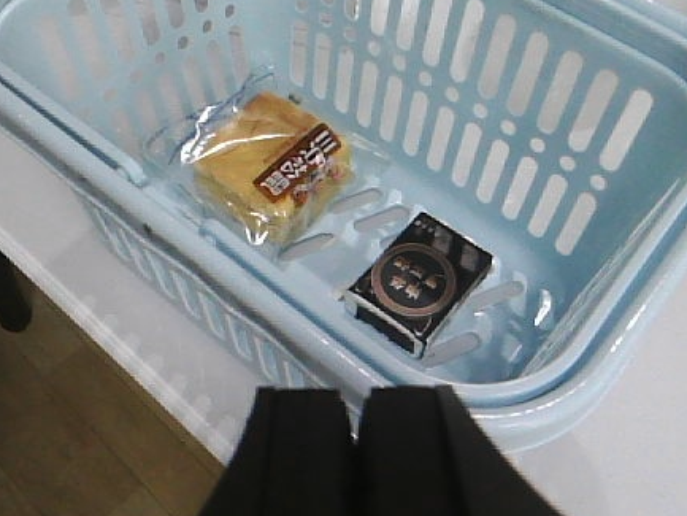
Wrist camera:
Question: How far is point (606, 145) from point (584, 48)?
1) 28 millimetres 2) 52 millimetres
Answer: 2)

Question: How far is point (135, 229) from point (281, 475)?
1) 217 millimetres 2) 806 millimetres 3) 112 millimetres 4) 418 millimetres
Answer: 1)

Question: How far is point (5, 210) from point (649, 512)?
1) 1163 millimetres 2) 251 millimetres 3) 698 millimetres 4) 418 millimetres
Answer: 4)

